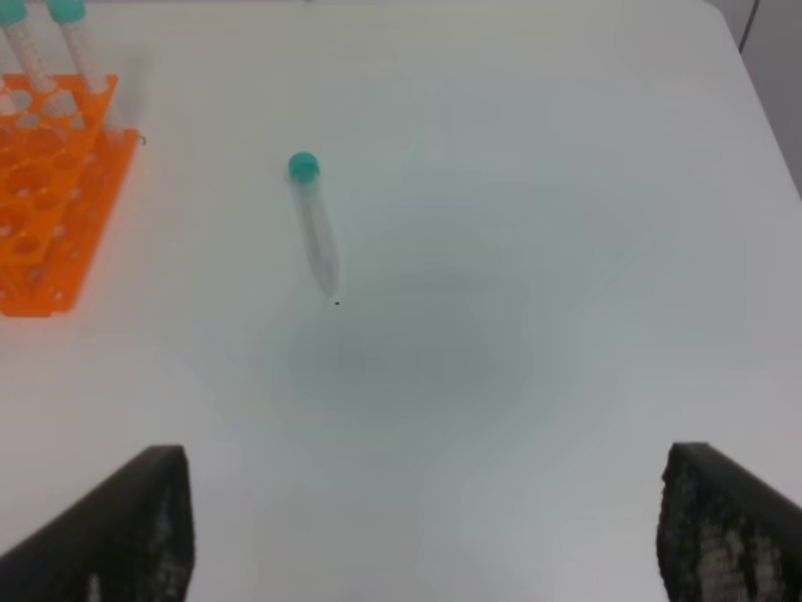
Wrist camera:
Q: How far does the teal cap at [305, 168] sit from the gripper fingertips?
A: 0.443 metres
